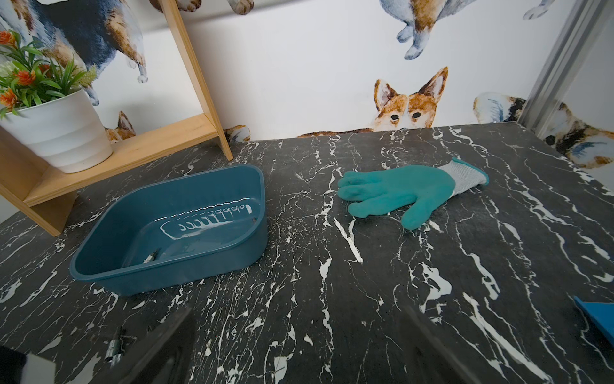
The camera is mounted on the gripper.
- fingertips → the teal rubber-coated work glove at (421, 186): 30.9 cm
